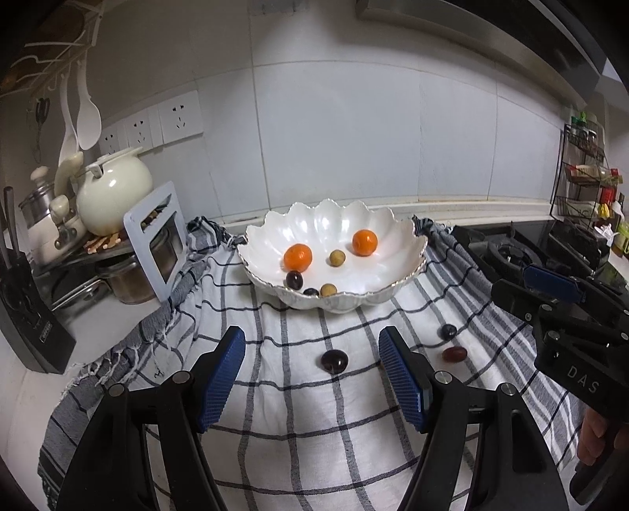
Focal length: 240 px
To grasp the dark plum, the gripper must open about 2.8 cm.
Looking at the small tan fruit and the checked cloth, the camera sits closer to the checked cloth.
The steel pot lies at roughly 32.4 cm from the camera.
